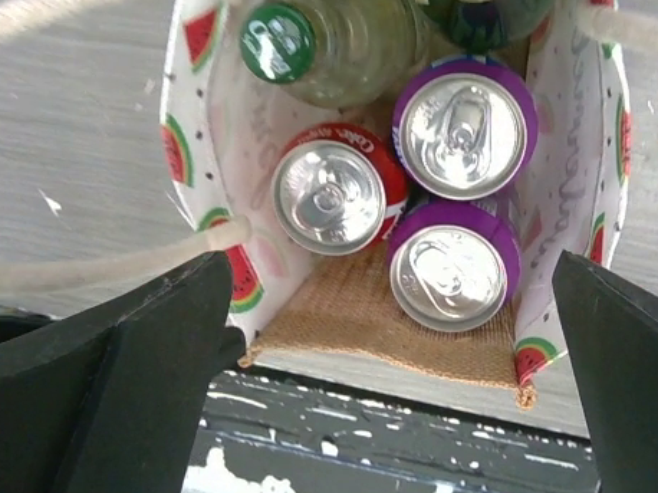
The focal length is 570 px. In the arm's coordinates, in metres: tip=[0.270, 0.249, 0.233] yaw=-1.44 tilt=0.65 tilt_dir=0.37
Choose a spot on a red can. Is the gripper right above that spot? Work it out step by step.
Red can: at (341, 184)
Where the gripper would land: (435, 183)
Offset right in the picture ~ -0.043 m
Offset up in the picture ~ -0.002 m
Picture right, in the arm's axes = (cos(yaw), sin(yaw)) = (cos(-1.44), sin(-1.44)) = (0.130, -0.991)
Picture up, in the arm's axes = (-sin(yaw), cos(yaw)) = (0.991, 0.130)
Move = offset right * picture right + offset up * picture up = -0.043 * (0.130, -0.991) + (-0.002) * (0.991, 0.130) = (-0.008, 0.042) m
Goal = tip + move = (0.270, 0.249) + (-0.008, 0.042) = (0.262, 0.291) m
Length of the move = sqrt((-0.008)**2 + 0.042**2) = 0.043 m
Lined up (within 0.02 m)? 0.043 >= 0.02, so no
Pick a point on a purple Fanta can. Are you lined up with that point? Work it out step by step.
Purple Fanta can: at (466, 117)
Where the gripper would land: (435, 183)
Offset right in the picture ~ 0.013 m
Offset up in the picture ~ 0.029 m
Picture right, in the arm's axes = (cos(yaw), sin(yaw)) = (cos(-1.44), sin(-1.44)) = (0.130, -0.991)
Picture up, in the arm's axes = (-sin(yaw), cos(yaw)) = (0.991, 0.130)
Move = offset right * picture right + offset up * picture up = 0.013 * (0.130, -0.991) + 0.029 * (0.991, 0.130) = (0.030, -0.009) m
Goal = tip + move = (0.270, 0.249) + (0.030, -0.009) = (0.300, 0.240) m
Length of the move = sqrt(0.030**2 + (-0.009)**2) = 0.031 m
Lined up (within 0.02 m)? 0.031 >= 0.02, so no
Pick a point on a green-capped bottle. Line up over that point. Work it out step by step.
Green-capped bottle: at (335, 35)
Where the gripper would land: (435, 183)
Offset right in the picture ~ -0.032 m
Offset up in the picture ~ 0.061 m
Picture right, in the arm's axes = (cos(yaw), sin(yaw)) = (cos(-1.44), sin(-1.44)) = (0.130, -0.991)
Picture up, in the arm's axes = (-sin(yaw), cos(yaw)) = (0.991, 0.130)
Move = offset right * picture right + offset up * picture up = -0.032 * (0.130, -0.991) + 0.061 * (0.991, 0.130) = (0.056, 0.040) m
Goal = tip + move = (0.270, 0.249) + (0.056, 0.040) = (0.326, 0.289) m
Length of the move = sqrt(0.056**2 + 0.040**2) = 0.069 m
Already lined up (within 0.02 m)? 0.069 >= 0.02, so no
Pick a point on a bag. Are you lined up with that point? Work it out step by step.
Bag: at (226, 124)
Where the gripper would land: (435, 183)
Offset right in the picture ~ -0.104 m
Offset up in the picture ~ 0.022 m
Picture right, in the arm's axes = (cos(yaw), sin(yaw)) = (cos(-1.44), sin(-1.44)) = (0.130, -0.991)
Picture up, in the arm's axes = (-sin(yaw), cos(yaw)) = (0.991, 0.130)
Move = offset right * picture right + offset up * picture up = -0.104 * (0.130, -0.991) + 0.022 * (0.991, 0.130) = (0.008, 0.106) m
Goal = tip + move = (0.270, 0.249) + (0.008, 0.106) = (0.278, 0.355) m
Length of the move = sqrt(0.008**2 + 0.106**2) = 0.106 m
Lined up (within 0.02 m)? 0.106 >= 0.02, so no
